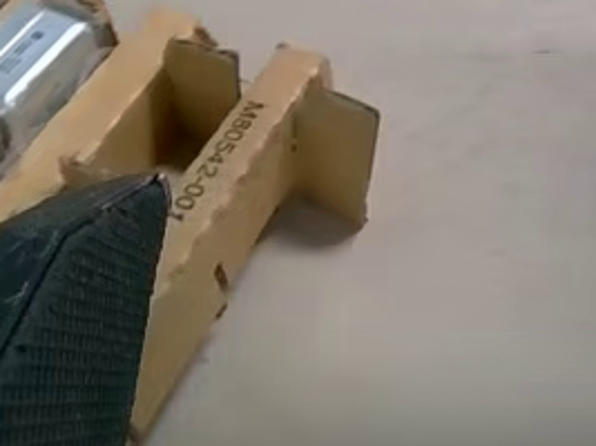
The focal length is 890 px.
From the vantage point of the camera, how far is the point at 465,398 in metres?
0.22

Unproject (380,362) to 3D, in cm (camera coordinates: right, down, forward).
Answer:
(2.2, 3.6, 22.8)

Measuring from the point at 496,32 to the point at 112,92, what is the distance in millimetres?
128

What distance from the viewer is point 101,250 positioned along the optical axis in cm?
8.6

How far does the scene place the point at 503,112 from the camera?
0.27 metres

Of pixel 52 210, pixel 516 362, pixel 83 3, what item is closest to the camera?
pixel 52 210

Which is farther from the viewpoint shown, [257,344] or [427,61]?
[427,61]

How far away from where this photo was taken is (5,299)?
2.81 inches

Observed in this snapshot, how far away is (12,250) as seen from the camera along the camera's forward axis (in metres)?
0.08

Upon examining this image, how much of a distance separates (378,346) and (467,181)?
0.06 m

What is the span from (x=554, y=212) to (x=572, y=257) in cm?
1.5

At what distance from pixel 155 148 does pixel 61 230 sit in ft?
0.61

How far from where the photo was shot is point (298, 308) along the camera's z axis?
0.786 feet

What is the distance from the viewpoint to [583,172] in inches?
9.99

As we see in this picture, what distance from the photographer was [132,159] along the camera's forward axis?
255 millimetres

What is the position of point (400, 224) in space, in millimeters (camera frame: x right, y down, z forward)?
(30, 0, 250)

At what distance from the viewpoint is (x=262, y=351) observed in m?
0.23

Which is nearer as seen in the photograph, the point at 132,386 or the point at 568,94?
the point at 132,386

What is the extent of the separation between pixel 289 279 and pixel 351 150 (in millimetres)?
40

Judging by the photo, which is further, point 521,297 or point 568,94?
point 568,94

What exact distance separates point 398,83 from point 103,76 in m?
0.09

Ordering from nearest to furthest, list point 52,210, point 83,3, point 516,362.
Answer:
point 52,210 → point 516,362 → point 83,3

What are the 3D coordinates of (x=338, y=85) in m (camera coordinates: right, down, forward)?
(0.013, -0.044, 0.281)
